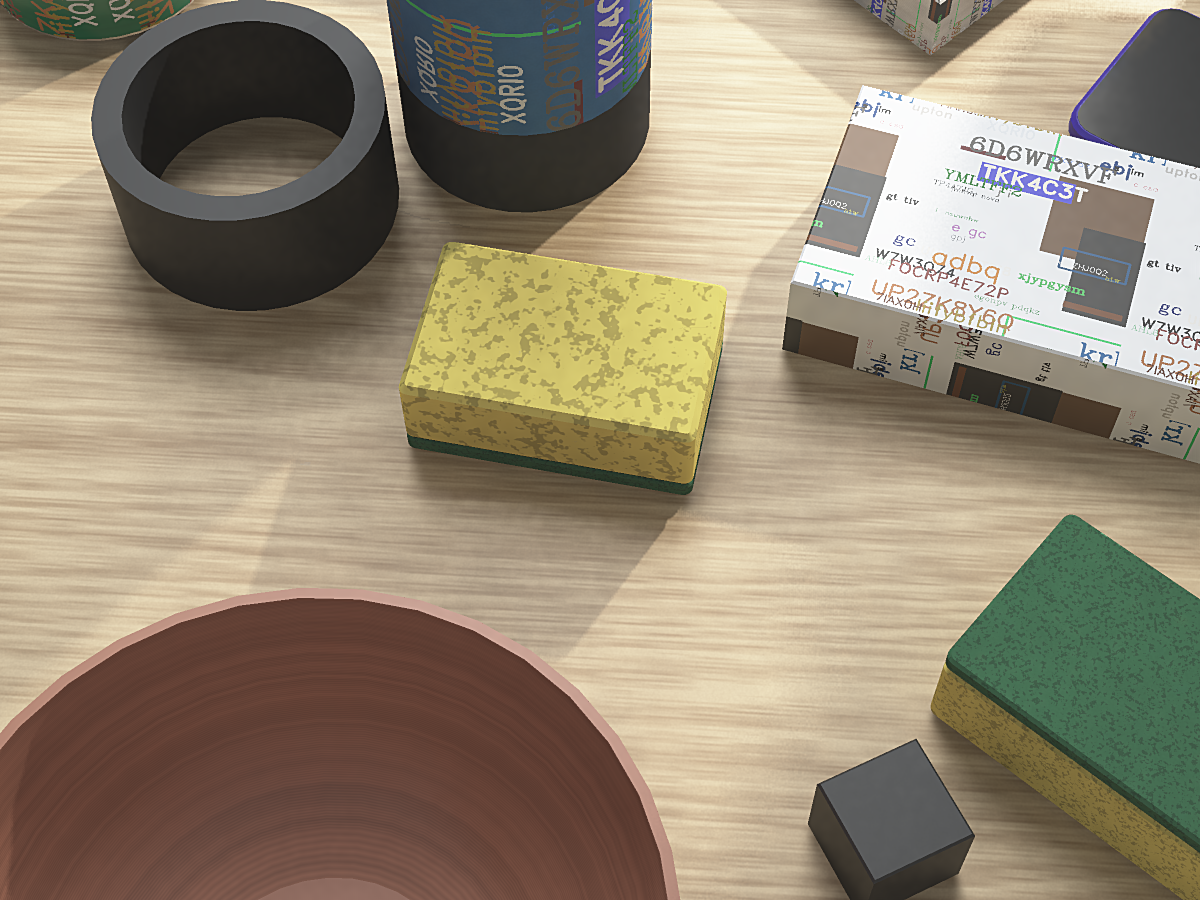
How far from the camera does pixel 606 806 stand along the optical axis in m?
0.493

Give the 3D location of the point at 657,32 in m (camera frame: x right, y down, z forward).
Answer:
(0.021, -0.154, 0.708)

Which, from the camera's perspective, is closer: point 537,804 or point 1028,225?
point 537,804

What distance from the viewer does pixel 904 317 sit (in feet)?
1.953

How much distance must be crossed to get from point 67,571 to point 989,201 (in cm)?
31.3

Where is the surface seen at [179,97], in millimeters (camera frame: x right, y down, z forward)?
(-145, -122, 662)

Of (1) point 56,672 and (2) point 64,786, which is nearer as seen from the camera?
(2) point 64,786

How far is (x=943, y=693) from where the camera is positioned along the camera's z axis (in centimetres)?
54.7

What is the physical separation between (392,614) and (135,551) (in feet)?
0.412

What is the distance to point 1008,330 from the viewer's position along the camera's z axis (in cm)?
58.9

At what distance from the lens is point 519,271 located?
0.607m

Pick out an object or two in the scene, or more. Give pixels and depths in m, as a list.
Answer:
- sponge (564, 367): 0.588 m

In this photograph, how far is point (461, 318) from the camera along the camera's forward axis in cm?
59.8

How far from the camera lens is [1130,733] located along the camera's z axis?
1.702ft

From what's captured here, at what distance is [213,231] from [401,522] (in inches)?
4.33

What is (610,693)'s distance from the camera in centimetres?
56.7

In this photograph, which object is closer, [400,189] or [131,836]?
[131,836]

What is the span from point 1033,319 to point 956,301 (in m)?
0.024
